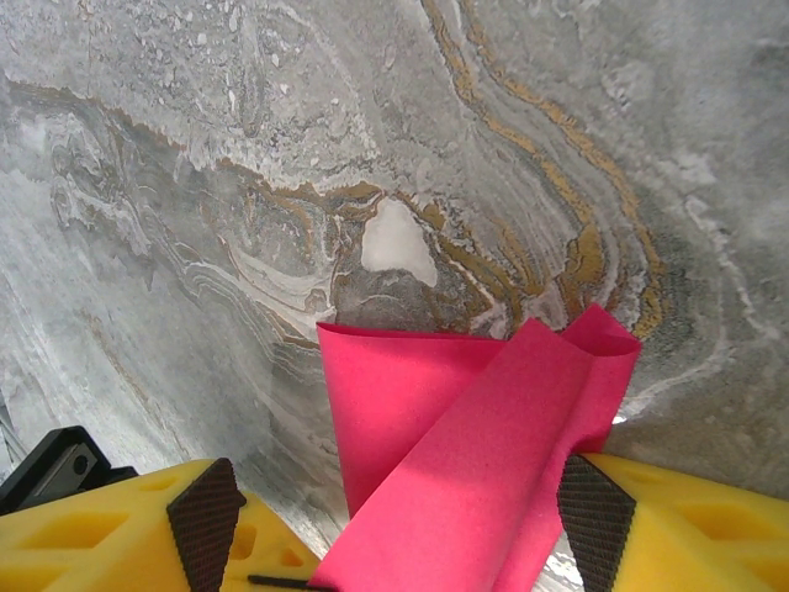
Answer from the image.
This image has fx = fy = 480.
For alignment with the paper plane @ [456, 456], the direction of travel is right.
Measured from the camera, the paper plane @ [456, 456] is 94 millimetres away.
